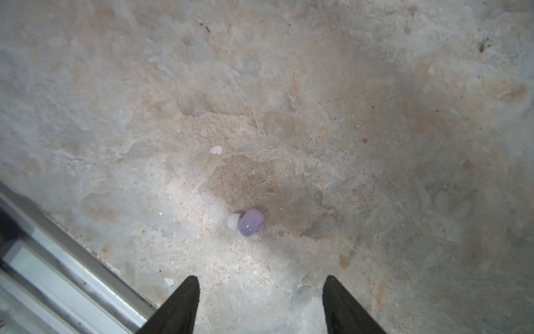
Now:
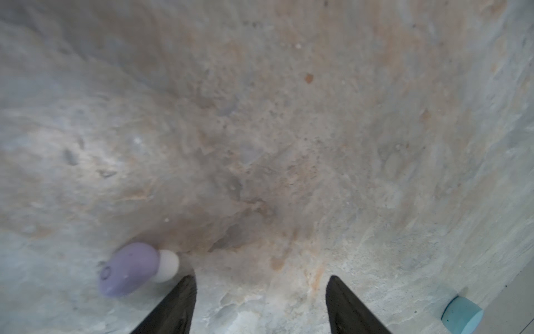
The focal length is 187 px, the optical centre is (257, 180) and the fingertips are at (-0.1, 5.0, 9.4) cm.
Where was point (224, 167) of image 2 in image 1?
[314, 184]
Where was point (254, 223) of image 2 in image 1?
[329, 223]
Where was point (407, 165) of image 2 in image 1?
[460, 203]
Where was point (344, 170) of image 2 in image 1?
[396, 198]
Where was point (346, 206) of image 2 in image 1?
[401, 227]
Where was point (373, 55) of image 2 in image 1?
[408, 128]
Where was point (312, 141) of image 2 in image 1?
[368, 175]
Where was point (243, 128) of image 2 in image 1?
[326, 164]
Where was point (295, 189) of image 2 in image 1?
[357, 205]
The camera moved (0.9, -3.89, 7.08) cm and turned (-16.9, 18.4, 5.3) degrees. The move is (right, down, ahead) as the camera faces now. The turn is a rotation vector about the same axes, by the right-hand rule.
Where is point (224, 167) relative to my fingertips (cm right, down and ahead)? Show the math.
In image 1: (314, 184)
Lens distortion: small
Without the rotation = (314, 184) rotated by (16.9, -18.4, -5.3) degrees = (250, 126)
Parallax in y = 126 - 167 = -41 px
Pixels from centre = 126 - 180 = -54 px
Depth = (focal length * move down - pixels from centre * move ahead) / parallax = (187 * (-3.89) - (-54) * 7.08) / (-41) = (-727.43 - (-382.32)) / (-41) = -345.11 / (-41) = 8.4 cm
Right of the camera = (x - centre x) * depth / focal length = (224 - 257) * 8.4 / 187 = -1.5 cm
Down from the camera = (y - centre y) * depth / focal length = (167 - 180) * 8.4 / 187 = -0.6 cm
From the fingertips = (right, down, depth) - fingertips = (-1.5, -0.6, 8.4) - (-0.1, 5.0, 9.4) = (-1.4, -5.6, -1.0) cm
Between the fingers? no
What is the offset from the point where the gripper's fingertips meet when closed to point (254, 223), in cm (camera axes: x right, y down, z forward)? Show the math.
In image 1: (329, 223)
Lens distortion: small
Without the rotation = (329, 223) rotated by (16.9, -18.4, -5.3) degrees = (266, 162)
Parallax in y = 162 - 223 = -61 px
Pixels from centre = 162 - 180 = -18 px
Depth = (focal length * move down - pixels from centre * move ahead) / parallax = (187 * (-3.89) - (-18) * 7.08) / (-61) = (-727.43 - (-127.44)) / (-61) = -599.99 / (-61) = 9.8 cm
Right of the camera ≈ -0.1 cm
Down from the camera ≈ 2.1 cm
From the fingertips = (right, down, depth) - fingertips = (-0.1, 2.1, 9.8) - (-0.1, 5.0, 9.4) = (0.0, -2.9, 0.4) cm
Between the fingers? no
